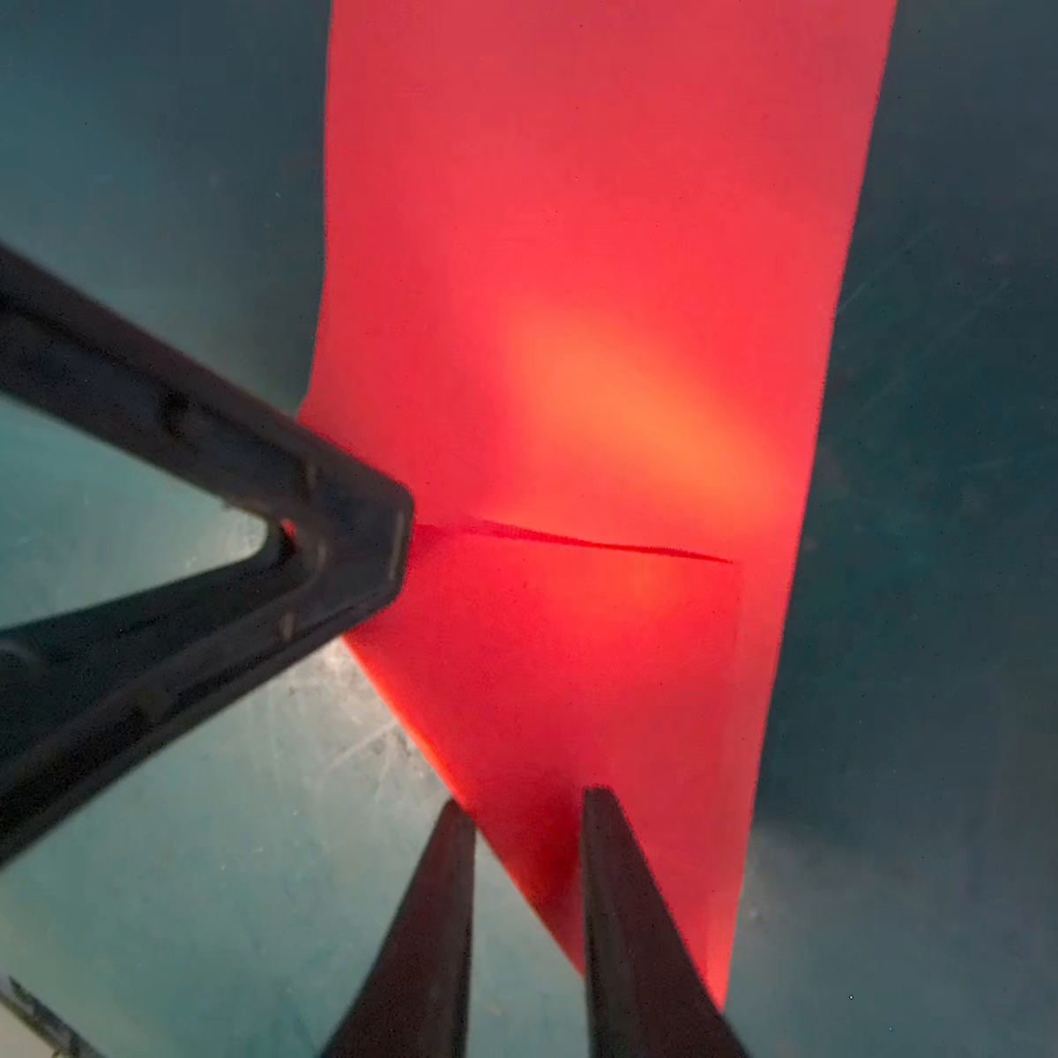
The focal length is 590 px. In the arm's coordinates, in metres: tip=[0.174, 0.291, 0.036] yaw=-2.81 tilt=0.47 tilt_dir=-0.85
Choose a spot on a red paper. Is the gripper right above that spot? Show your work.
Red paper: pixel (592, 167)
Where the gripper would land: (514, 808)
Error right in the picture ≈ 0.012 m
Error up in the picture ≈ 0.107 m
Picture right, in the arm's axes = (cos(yaw), sin(yaw)) = (cos(-2.81), sin(-2.81)) = (-0.946, -0.326)
Picture up, in the arm's axes = (-sin(yaw), cos(yaw)) = (0.326, -0.946)
Move = error right × picture right + error up × picture up = 0.012 × (-0.946, -0.326) + 0.107 × (0.326, -0.946) = (0.024, -0.105) m
New position = tip + move = (0.174, 0.291) + (0.024, -0.105) = (0.198, 0.186) m
Distance to move = √(0.024² + (-0.105)²) = 0.108 m
Lined up (within 0.02 m)? 0.108 ≥ 0.02, so no
